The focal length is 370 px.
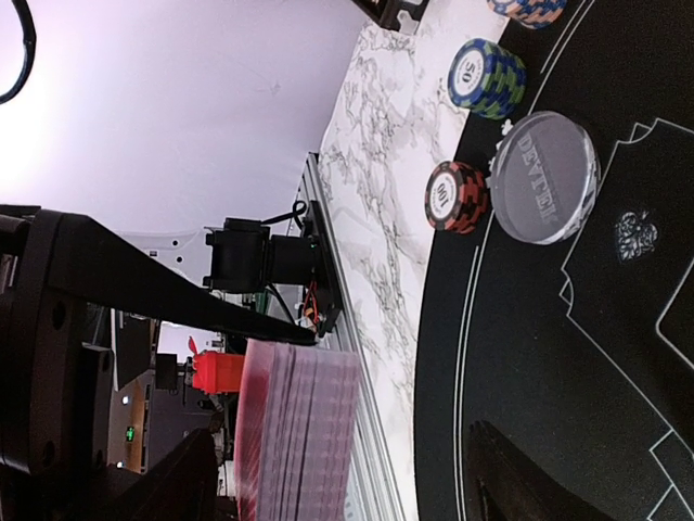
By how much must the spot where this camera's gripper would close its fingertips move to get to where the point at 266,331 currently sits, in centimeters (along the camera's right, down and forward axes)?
(-2.1, -3.1, 1.0)

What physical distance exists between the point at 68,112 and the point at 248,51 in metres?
0.321

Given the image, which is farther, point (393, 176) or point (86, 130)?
point (86, 130)

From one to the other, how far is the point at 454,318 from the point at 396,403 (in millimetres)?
95

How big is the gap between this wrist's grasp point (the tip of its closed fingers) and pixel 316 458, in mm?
29

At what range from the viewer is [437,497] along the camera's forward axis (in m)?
0.194

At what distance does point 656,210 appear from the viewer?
0.098m

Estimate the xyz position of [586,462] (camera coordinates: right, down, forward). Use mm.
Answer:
(98, 81, 110)

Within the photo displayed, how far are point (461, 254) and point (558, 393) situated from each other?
100 millimetres

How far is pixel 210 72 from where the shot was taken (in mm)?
490

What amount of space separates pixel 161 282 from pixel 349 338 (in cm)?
29.2

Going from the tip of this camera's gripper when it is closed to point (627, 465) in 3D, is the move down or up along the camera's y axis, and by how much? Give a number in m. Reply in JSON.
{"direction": "down", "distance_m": 0.023}

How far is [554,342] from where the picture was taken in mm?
138

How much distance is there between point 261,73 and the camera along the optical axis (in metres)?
0.506

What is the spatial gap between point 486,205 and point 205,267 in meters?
0.308

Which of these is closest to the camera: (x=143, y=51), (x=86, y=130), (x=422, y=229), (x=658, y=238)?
(x=658, y=238)

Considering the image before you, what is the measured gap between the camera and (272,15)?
1.455 feet

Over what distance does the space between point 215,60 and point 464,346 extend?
50.7 centimetres

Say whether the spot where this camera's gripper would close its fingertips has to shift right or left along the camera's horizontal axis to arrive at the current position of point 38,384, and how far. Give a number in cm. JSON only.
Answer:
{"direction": "left", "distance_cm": 7.6}

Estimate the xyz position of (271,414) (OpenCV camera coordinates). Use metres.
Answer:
(-0.013, 0.030, 0.068)

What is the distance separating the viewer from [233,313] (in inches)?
3.92

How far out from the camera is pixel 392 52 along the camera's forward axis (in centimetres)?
33.0

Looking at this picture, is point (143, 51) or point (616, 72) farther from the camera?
point (143, 51)

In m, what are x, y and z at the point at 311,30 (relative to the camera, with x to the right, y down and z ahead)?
(-0.038, -0.324, 0.468)

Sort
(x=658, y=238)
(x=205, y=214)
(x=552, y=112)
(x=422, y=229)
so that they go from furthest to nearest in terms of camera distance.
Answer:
(x=205, y=214)
(x=422, y=229)
(x=552, y=112)
(x=658, y=238)

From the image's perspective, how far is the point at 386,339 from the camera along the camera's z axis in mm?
294

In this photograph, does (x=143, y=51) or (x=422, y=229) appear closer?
(x=422, y=229)
